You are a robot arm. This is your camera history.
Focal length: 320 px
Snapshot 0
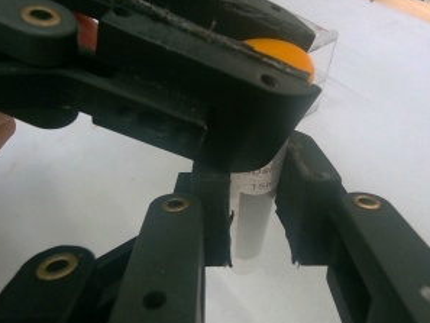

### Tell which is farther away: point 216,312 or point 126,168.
point 126,168

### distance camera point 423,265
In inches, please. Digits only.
2.4

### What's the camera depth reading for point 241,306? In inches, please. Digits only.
7.0

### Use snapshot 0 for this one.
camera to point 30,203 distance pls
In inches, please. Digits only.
8.9

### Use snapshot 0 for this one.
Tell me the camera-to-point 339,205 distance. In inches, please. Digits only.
3.3

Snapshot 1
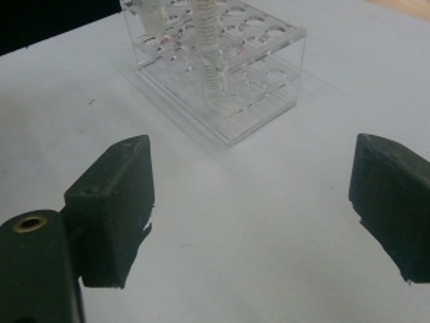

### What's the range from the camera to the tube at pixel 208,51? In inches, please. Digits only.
8.9

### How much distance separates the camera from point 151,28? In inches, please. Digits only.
10.5

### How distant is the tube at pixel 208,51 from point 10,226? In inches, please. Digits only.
7.3

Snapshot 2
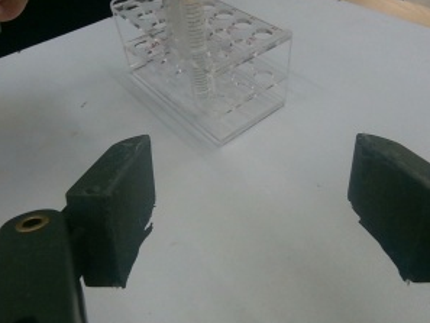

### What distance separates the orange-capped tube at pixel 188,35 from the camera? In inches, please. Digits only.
8.8

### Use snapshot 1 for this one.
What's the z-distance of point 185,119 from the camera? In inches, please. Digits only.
11.2

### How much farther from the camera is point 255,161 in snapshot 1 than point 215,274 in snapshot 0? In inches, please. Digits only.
2.3

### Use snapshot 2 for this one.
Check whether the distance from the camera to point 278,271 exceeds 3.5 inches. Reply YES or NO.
YES.

